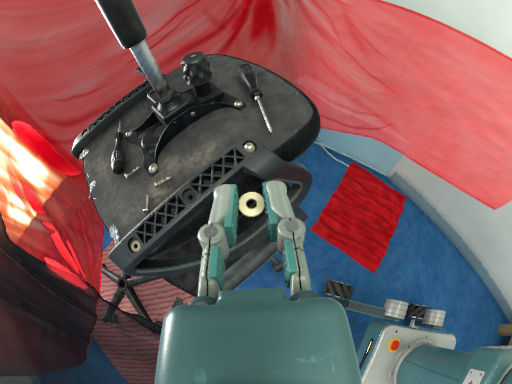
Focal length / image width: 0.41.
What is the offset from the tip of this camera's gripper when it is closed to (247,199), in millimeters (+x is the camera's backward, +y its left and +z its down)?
(-13, 3, -3)

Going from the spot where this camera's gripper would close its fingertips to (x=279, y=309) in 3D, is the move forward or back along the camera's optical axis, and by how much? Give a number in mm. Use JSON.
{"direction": "back", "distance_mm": 67}

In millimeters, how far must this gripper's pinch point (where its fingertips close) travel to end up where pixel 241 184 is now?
204

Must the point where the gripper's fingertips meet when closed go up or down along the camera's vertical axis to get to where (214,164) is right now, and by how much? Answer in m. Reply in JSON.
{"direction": "up", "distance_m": 0.048}

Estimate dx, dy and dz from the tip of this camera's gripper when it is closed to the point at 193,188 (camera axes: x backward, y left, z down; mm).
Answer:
(-185, 90, -13)

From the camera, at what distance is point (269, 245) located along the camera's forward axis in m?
0.501

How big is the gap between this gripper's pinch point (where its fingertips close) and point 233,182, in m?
0.201

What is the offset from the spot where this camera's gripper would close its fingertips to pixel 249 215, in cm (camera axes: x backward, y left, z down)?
(-0.9, 0.1, 0.7)

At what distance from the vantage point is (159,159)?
0.346 m

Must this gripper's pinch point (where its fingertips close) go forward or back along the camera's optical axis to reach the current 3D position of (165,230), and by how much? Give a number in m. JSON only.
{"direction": "forward", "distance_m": 0.147}

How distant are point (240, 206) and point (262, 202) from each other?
0.55 inches

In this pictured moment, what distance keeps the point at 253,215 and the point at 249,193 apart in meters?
0.015

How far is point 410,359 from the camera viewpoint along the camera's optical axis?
0.356 meters

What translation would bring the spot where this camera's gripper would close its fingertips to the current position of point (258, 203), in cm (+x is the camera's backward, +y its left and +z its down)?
(-1.2, -0.4, 0.0)

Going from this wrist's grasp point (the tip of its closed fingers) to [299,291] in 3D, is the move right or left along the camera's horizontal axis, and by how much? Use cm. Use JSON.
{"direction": "right", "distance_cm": 1.8}

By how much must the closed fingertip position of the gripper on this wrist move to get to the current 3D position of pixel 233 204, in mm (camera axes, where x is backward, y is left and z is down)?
(10, 9, -1)

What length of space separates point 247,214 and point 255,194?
0.014m

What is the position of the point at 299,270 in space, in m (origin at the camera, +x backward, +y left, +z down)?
(-0.077, -0.017, 0.030)

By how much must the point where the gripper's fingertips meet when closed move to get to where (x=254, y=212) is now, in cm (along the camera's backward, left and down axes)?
(-0.9, -0.2, 0.5)

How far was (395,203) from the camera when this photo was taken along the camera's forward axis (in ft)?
3.535
